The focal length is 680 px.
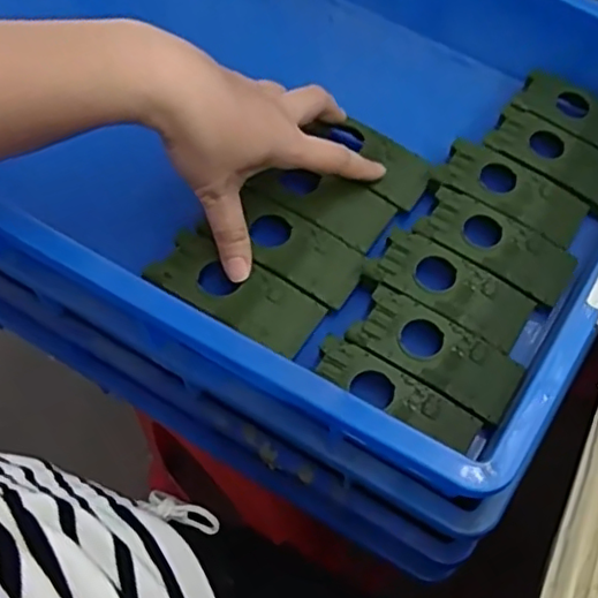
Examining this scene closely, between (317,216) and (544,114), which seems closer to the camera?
(317,216)

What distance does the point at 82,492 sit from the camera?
376 millimetres

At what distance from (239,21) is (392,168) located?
22.9cm

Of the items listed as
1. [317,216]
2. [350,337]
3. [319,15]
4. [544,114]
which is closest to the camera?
[350,337]

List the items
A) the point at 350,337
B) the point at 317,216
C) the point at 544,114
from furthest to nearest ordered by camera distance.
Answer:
the point at 544,114, the point at 317,216, the point at 350,337

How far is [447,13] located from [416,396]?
1.076 ft

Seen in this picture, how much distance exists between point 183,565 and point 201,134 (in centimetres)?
23.1

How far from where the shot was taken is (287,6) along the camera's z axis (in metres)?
0.605

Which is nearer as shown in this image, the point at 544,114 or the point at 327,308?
the point at 327,308

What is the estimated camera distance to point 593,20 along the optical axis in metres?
0.492

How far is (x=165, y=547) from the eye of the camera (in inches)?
14.62

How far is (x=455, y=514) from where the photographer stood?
0.361 meters

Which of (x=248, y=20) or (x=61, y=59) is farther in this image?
(x=248, y=20)

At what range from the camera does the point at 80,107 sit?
355 mm

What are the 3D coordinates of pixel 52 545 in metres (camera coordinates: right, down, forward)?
(-0.105, 0.106, 0.288)

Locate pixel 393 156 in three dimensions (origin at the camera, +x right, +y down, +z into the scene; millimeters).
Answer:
(67, -96, 488)

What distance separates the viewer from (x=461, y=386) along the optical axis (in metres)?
0.389

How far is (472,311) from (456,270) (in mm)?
32

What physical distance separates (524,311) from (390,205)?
0.385 ft

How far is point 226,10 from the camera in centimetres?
62.8

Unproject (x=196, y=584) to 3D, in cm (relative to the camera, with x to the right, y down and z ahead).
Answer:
(-5.7, 15.9, 36.3)

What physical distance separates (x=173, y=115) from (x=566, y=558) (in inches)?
11.15

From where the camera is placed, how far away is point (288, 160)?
1.368ft
